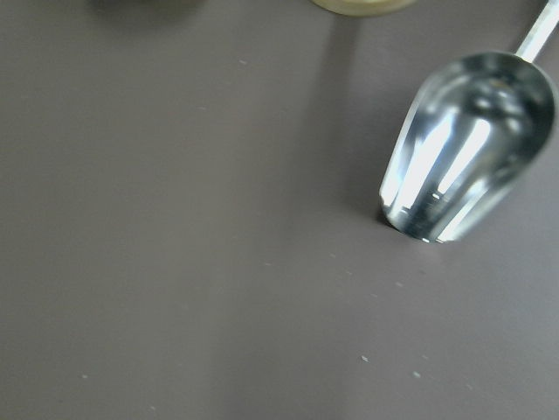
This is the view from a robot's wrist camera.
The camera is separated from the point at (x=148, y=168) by 358 mm.
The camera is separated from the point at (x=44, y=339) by 341 mm.
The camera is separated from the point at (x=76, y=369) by 334 mm.
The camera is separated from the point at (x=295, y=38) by 364 mm.
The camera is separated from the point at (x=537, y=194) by 318 mm.
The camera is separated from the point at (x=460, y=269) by 315 mm.
